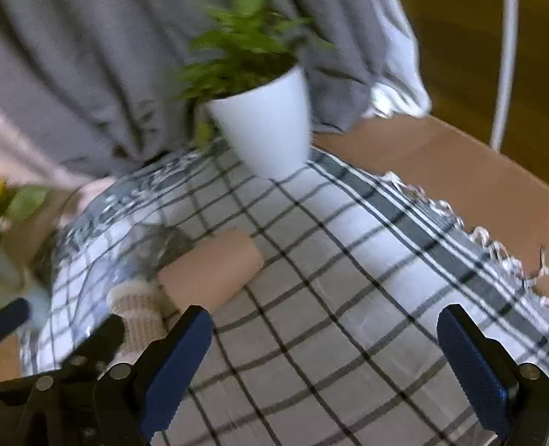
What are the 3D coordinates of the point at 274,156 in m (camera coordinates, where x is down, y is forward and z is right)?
(-0.094, 0.426, -0.001)

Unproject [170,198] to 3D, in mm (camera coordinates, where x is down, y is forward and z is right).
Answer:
(-42, 512, -184)

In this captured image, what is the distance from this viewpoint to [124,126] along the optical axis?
18.58 inches

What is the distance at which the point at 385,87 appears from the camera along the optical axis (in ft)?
1.536

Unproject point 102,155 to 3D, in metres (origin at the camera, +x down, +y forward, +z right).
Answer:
(-0.120, 0.481, -0.317)

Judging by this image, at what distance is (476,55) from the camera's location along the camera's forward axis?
0.298 m

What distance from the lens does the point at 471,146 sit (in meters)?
0.381

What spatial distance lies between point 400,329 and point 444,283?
0.219 feet

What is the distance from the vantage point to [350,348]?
262 millimetres

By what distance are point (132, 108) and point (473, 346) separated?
0.531m

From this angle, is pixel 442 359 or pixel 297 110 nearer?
pixel 442 359

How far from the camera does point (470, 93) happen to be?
1.152 ft

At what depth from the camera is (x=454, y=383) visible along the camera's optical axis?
0.203 m

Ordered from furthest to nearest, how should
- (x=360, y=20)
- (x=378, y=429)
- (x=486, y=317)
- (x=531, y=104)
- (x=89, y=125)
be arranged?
(x=89, y=125)
(x=360, y=20)
(x=531, y=104)
(x=486, y=317)
(x=378, y=429)

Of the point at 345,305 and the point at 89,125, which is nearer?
the point at 345,305

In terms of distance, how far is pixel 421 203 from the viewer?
0.335 meters

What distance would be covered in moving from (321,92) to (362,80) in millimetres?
78

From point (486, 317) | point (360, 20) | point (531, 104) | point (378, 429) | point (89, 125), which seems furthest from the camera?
point (89, 125)

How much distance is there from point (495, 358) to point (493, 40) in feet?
1.297

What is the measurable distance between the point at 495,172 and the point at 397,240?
192mm

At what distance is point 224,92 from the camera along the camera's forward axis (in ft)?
1.178

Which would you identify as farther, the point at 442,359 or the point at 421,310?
the point at 421,310

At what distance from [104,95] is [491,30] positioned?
581 millimetres
